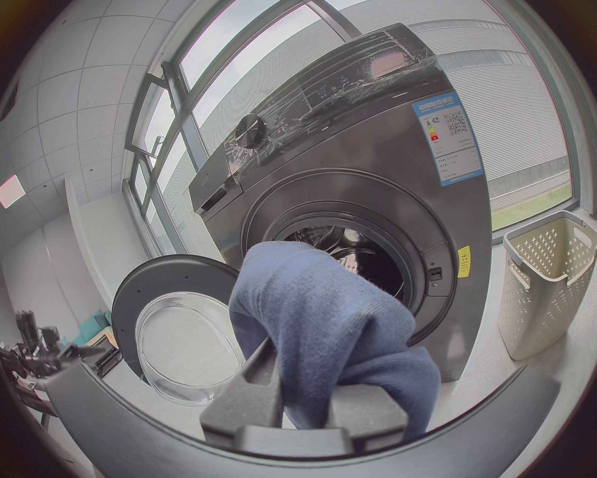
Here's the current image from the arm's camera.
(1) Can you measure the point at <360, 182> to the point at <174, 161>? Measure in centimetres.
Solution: 225.8 cm
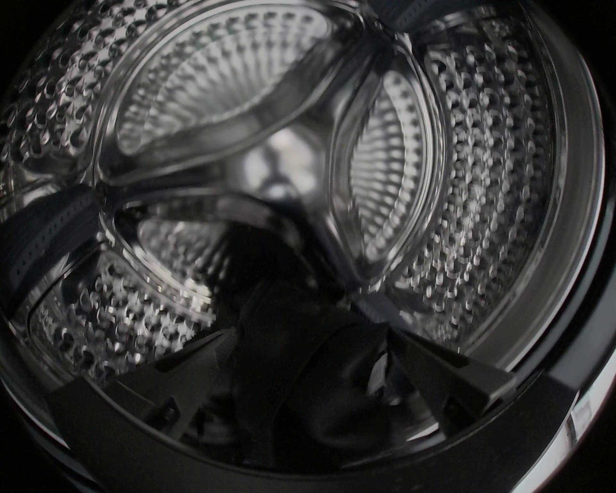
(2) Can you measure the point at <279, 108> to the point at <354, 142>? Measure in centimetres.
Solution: 8.2 cm
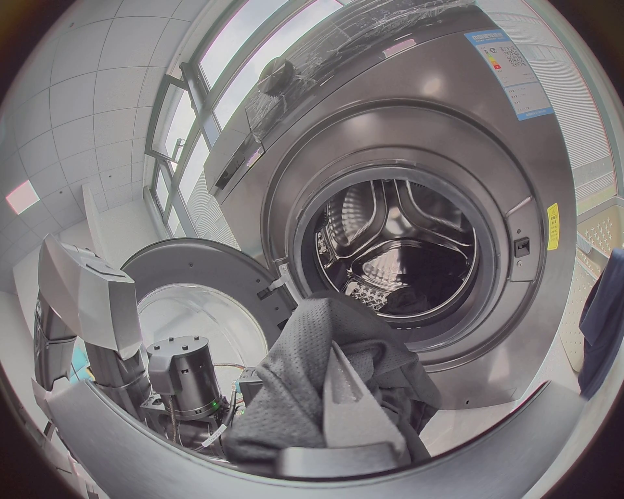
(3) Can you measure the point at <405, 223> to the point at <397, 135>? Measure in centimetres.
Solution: 33.0 cm
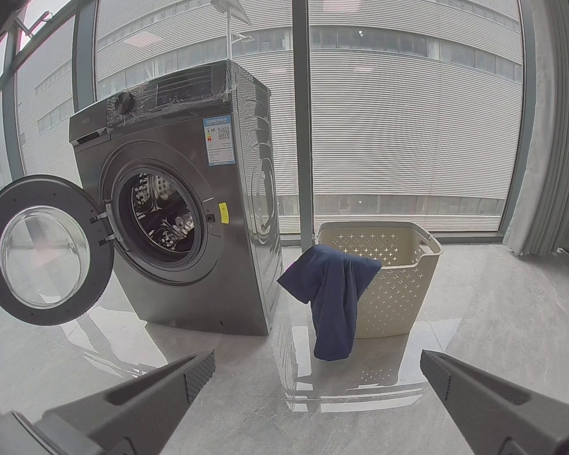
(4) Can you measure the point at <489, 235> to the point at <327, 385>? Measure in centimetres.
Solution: 153.4 cm
